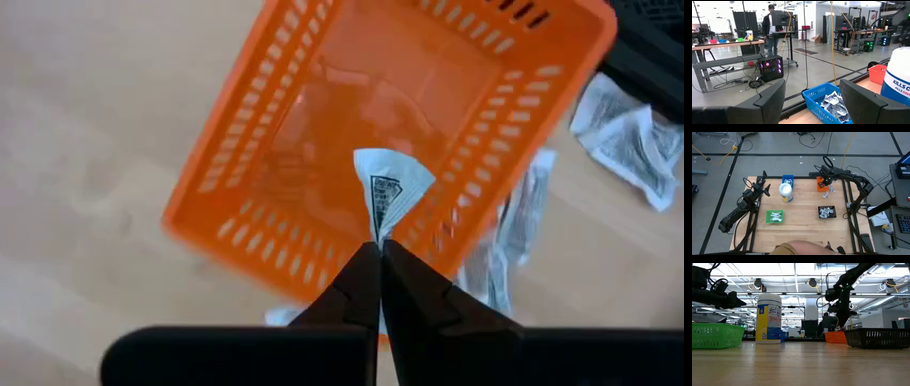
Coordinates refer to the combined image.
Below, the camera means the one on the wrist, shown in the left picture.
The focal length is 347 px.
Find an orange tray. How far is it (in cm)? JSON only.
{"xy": [320, 140], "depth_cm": 17.9}
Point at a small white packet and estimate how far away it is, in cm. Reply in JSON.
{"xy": [390, 193], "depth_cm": 11.9}
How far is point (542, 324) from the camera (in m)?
0.198
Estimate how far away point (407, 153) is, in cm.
17.9
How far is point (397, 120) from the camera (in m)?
0.176
